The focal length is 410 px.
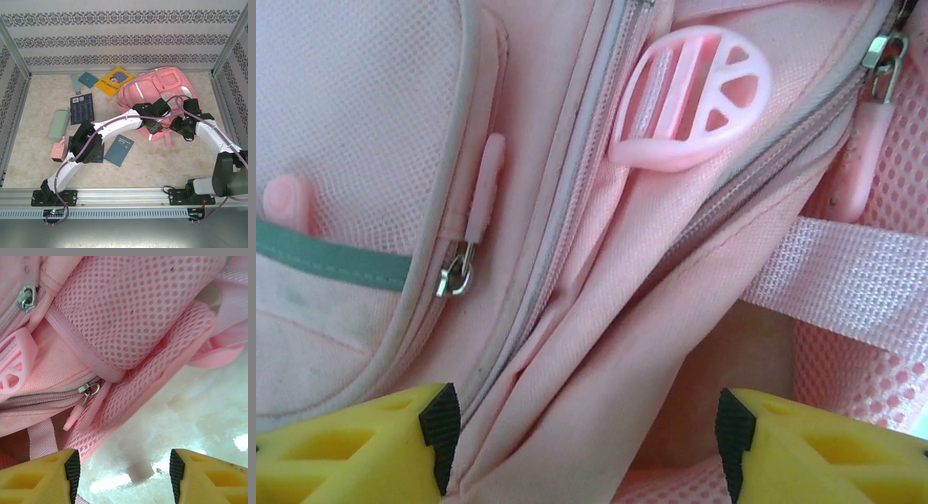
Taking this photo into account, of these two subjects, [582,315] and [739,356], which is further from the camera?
[739,356]

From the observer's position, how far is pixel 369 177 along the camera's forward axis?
0.112m

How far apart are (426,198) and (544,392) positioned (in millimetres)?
60

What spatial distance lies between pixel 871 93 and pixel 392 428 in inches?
4.97

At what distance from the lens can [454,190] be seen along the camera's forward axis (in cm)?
10.9

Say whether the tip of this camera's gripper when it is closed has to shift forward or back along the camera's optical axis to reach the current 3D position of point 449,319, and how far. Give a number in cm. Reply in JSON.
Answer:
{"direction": "forward", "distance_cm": 3.0}

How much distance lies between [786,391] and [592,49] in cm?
12.7

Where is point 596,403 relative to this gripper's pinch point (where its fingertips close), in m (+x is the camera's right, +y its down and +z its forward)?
(0.002, 0.004, 0.013)

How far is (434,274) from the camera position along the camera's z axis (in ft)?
0.367

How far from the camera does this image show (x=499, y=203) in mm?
117

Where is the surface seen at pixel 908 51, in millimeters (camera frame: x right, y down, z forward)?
(74, -47, 94)

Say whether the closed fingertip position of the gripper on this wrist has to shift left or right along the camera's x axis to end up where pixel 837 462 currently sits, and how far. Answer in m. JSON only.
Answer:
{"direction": "right", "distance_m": 0.043}

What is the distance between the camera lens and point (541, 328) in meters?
0.110

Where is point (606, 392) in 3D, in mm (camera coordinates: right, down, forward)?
(5, 35, 106)

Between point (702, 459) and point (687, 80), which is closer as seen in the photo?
point (687, 80)

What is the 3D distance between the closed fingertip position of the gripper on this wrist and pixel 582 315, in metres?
0.022

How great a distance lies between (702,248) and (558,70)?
0.060m

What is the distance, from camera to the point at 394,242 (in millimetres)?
110

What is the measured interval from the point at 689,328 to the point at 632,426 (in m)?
0.030

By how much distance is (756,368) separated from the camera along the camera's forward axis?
14.6 centimetres

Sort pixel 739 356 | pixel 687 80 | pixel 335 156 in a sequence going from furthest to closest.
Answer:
pixel 739 356 → pixel 335 156 → pixel 687 80

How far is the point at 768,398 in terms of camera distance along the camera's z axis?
0.083m

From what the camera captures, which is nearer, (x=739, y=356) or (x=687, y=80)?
(x=687, y=80)

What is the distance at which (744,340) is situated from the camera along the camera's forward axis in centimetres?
14.7

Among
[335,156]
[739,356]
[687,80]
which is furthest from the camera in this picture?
[739,356]

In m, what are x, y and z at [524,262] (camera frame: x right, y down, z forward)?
(-0.016, 0.002, 0.111)

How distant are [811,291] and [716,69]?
0.059 meters
